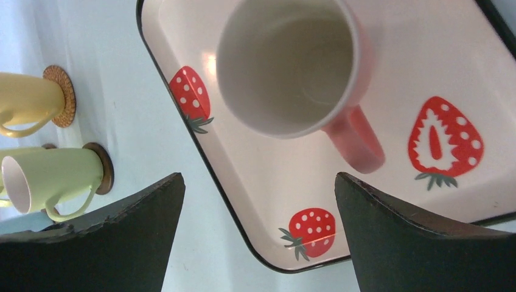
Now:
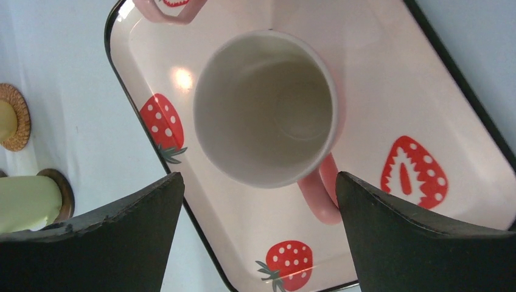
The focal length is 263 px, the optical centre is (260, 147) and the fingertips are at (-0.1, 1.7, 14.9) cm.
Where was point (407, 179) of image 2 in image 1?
[437, 142]
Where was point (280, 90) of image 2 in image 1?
[305, 52]
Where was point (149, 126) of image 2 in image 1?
[178, 98]
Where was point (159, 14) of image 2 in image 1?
out of view
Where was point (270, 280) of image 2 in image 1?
[293, 246]
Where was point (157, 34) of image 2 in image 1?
[184, 7]
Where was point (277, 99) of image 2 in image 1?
[302, 61]
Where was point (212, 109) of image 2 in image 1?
[233, 67]
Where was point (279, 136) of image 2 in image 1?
[303, 100]
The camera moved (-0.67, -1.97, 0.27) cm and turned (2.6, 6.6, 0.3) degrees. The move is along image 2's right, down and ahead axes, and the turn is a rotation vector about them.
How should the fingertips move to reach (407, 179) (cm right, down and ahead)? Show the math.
Match in image 1: (437, 142)
Lens distortion: small
Corrected for the turn = (437, 142) rotated by (-2.6, -6.6, -0.3) degrees = (396, 153)
Parallax in y = 153 - 179 = -26 px
Pixels from centre = 153 - 147 = 6 px
Depth = (focal length × move down - pixels from centre × move ahead) / parallax = (263 × (-1.97) - 6 × 0.27) / (-26) = (-518.11 - 1.62) / (-26) = -519.73 / (-26) = 20.0 cm
Right of the camera = (x - centre x) × depth / focal length = (407 - 260) × 20.0 / 263 = 11.2 cm
Down from the camera = (y - centre y) × depth / focal length = (179 - 147) × 20.0 / 263 = 2.4 cm
Offset = (right, down, depth) - fingertips = (11.2, 2.4, 20.0) - (-0.1, 1.7, 14.9) = (11.3, 0.7, 5.1) cm
Between the fingers? no
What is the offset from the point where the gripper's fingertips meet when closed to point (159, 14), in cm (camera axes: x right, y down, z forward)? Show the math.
Match in image 1: out of view, so can't triangulate
Depth by eye ≈ 16.7 cm
Right of the camera = (x - centre x) × depth / focal length = (159 - 260) × 16.7 / 263 = -6.4 cm
Down from the camera = (y - centre y) × depth / focal length = (14 - 147) × 16.7 / 263 = -8.4 cm
Offset = (right, down, depth) - fingertips = (-6.4, -8.4, 16.7) - (-0.1, 1.7, 14.9) = (-6.3, -10.1, 1.8) cm
Between the fingers? no
